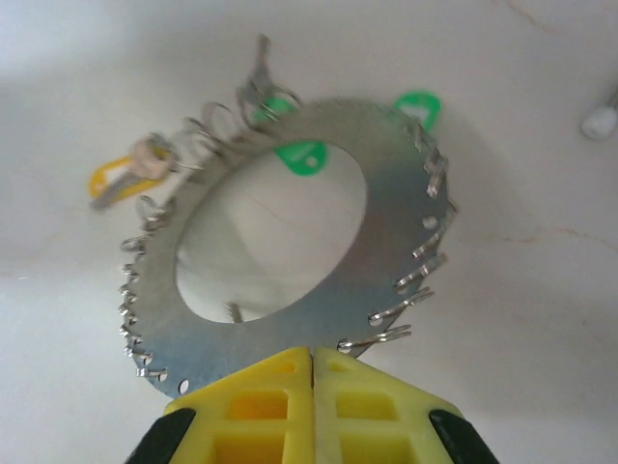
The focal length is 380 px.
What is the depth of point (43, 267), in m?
0.207
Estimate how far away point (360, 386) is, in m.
0.072
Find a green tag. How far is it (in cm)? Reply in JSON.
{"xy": [419, 103], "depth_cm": 19.2}
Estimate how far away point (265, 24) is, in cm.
20.8
